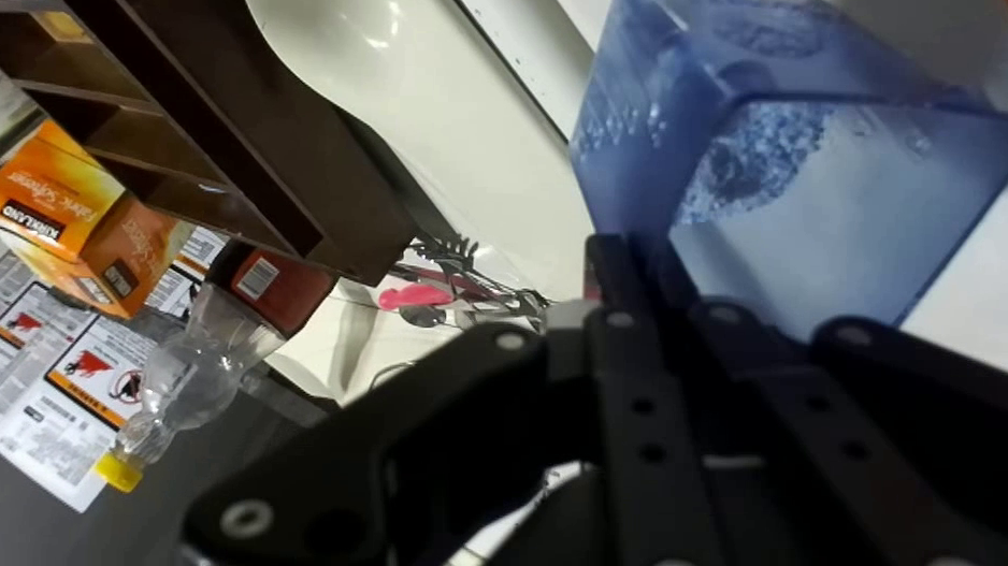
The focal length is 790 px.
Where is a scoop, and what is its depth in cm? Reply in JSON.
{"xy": [753, 25], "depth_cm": 15.3}
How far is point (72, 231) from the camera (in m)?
0.69
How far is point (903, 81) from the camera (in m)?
0.14
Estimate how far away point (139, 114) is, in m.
0.60
